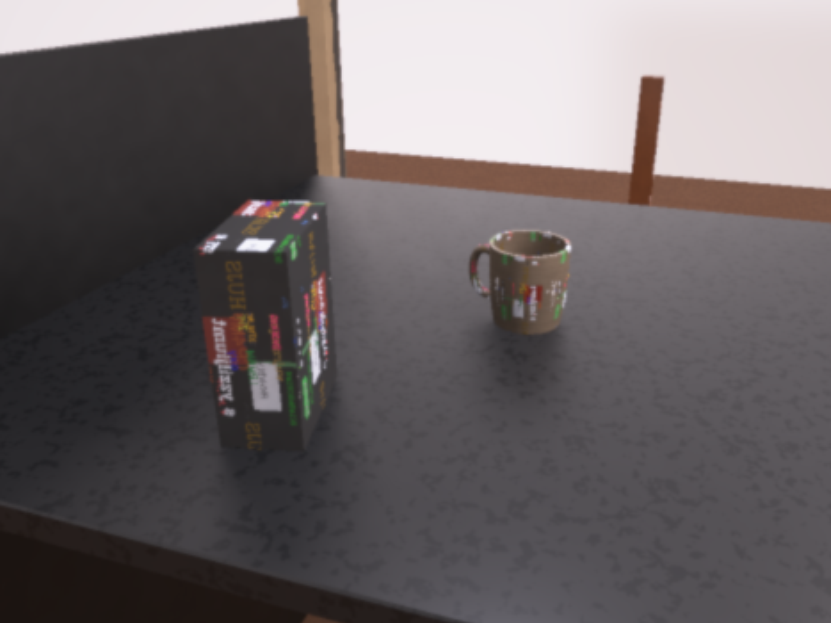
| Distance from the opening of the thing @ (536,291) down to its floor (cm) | 8.9 centimeters |
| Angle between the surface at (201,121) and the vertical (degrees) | 0 degrees |
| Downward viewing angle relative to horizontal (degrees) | 25 degrees |
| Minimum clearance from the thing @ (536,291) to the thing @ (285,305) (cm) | 19.5 centimeters |
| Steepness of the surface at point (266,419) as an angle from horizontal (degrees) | 90 degrees |
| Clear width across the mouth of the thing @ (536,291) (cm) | 8.2 centimeters |
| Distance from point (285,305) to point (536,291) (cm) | 31.7 centimeters |
